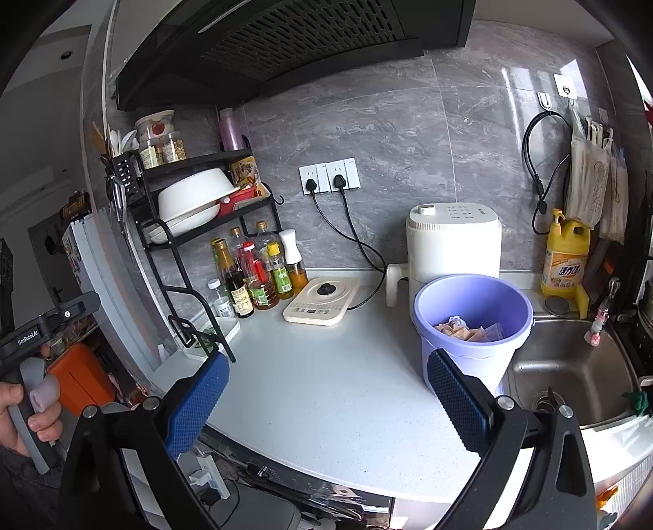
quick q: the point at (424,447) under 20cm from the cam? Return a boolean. False
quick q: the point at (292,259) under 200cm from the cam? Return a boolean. True
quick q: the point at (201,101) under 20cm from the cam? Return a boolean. False
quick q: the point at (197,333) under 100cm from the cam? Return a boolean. True
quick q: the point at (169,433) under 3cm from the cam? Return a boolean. False
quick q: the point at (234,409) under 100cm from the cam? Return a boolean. True
